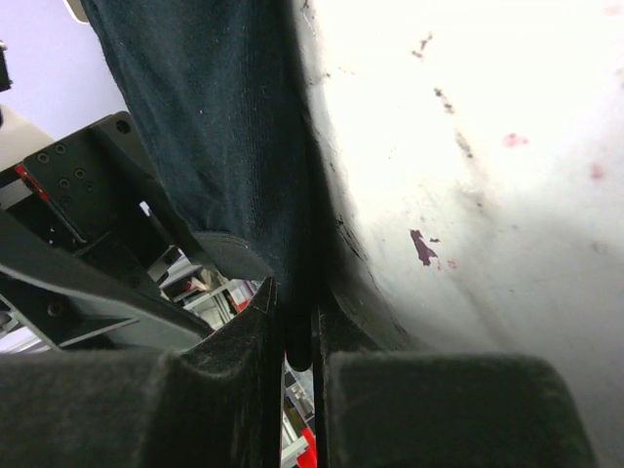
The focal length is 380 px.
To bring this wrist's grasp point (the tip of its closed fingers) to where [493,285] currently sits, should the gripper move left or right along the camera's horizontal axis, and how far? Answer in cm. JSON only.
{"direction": "right", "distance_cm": 3.2}

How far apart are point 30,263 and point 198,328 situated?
0.076 m

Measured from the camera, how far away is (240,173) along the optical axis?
3.66 inches

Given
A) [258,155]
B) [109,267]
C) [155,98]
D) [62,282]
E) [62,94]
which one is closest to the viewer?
[258,155]

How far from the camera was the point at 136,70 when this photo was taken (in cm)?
10.5

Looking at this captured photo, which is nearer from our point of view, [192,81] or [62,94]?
[192,81]

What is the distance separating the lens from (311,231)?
0.107m

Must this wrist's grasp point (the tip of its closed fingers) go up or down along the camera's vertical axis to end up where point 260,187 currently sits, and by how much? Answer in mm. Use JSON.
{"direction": "up", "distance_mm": 31}

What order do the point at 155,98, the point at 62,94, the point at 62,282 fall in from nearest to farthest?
the point at 155,98 → the point at 62,282 → the point at 62,94

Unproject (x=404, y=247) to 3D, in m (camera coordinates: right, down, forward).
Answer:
(0.018, 0.002, 0.075)

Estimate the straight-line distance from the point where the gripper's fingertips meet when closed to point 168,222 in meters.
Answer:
0.113

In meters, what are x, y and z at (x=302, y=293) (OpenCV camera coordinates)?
(-0.004, 0.017, 0.116)

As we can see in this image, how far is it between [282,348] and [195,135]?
68mm

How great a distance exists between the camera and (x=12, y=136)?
19.6 centimetres

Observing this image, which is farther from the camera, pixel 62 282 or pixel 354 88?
pixel 62 282

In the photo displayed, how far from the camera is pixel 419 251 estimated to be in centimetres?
7.1

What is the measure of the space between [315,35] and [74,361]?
59 millimetres

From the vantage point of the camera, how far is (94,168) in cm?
20.7

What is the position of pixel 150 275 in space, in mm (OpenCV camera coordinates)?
(-99, 23, 230)

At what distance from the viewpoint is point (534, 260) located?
47 millimetres

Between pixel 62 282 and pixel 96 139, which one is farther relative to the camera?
pixel 96 139

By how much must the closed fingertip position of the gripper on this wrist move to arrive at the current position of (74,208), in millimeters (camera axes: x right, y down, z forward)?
(-119, -34, 47)

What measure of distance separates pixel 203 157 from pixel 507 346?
95 mm

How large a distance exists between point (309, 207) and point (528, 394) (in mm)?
76

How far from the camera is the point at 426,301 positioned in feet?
0.261

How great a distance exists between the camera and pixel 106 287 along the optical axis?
16.6cm
